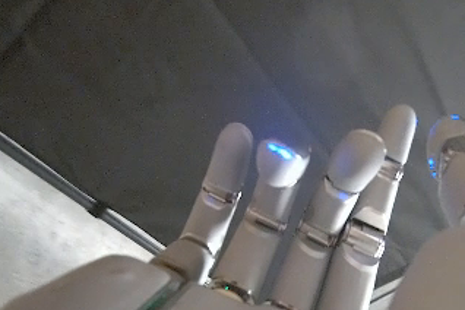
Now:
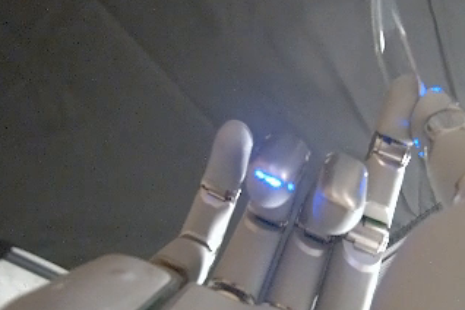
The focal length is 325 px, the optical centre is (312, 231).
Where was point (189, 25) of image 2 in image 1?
[280, 8]
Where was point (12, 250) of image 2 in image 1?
[107, 211]
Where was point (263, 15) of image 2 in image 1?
out of view
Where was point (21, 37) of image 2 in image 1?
[132, 17]
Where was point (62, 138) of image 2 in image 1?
[157, 113]
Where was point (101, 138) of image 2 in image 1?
[190, 115]
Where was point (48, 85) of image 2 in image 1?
[151, 63]
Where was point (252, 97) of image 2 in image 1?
[332, 82]
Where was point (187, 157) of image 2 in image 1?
hidden
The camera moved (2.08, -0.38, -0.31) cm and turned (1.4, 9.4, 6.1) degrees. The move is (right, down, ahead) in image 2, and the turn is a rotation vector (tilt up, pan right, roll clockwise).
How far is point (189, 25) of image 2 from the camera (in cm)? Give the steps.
Same point in image 1: (280, 8)
Lens distortion: small, but non-square pixels can throw off triangulation
Estimated depth ≈ 42.9 cm
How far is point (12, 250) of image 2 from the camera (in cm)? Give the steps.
Same point in image 1: (107, 211)
Lens distortion: small
With the camera's turn undone = (107, 211) rotated by (-1.4, -9.4, -6.1) degrees = (23, 245)
Shift in x = 23 - 12 = 11 px
Pixels from centre = 23 - 312 = -289 px
Depth = (focal length * move right - pixels from centre * move ahead) / shift = (325 * 2.08 - (-289) * (-0.31)) / 11 = (676 - 89.59) / 11 = 586.41 / 11 = 53.3 cm
